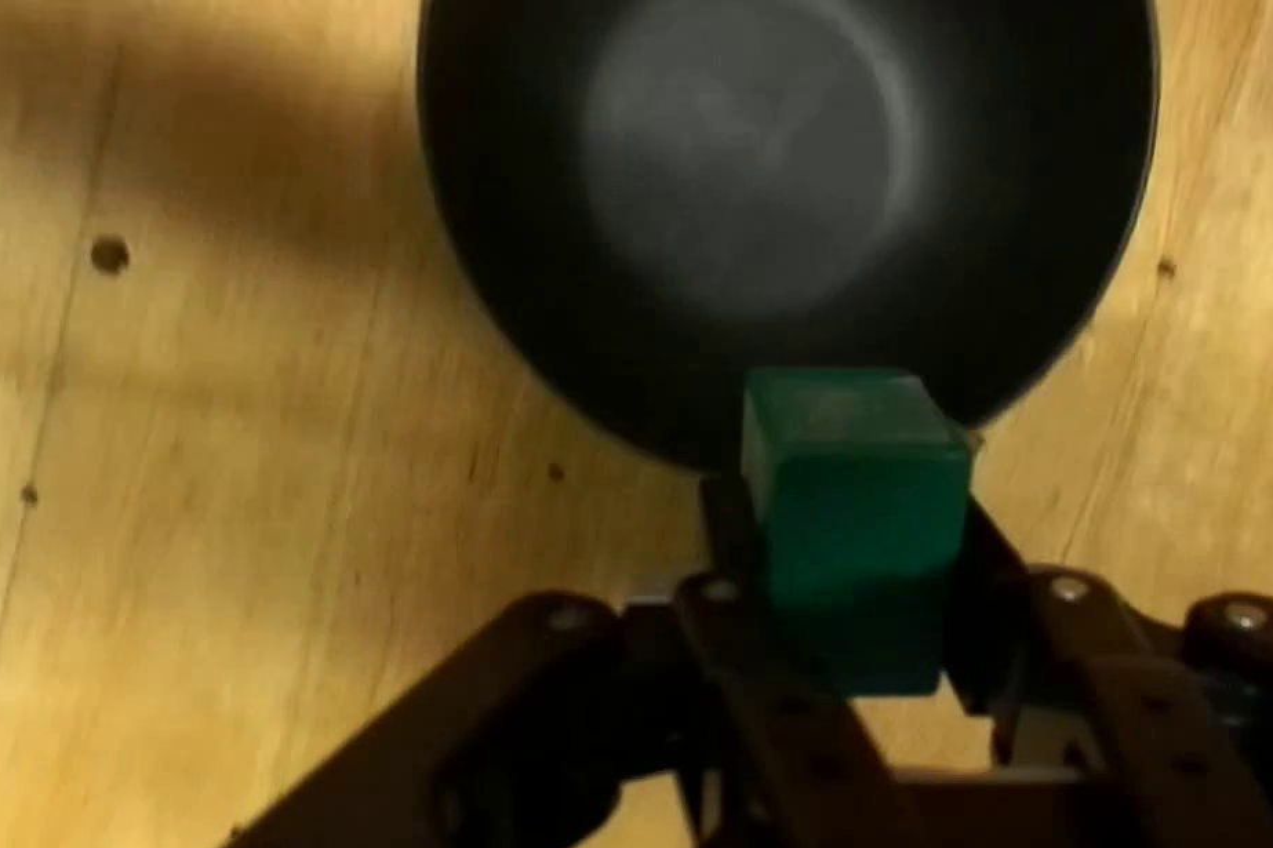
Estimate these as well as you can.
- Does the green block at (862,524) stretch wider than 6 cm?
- No.
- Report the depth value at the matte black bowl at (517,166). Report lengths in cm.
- Roughly 26.8 cm.
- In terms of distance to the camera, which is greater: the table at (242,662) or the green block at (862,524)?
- The table, by depth.
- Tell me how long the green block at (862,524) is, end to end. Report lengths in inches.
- Somewhere around 2.0 in.
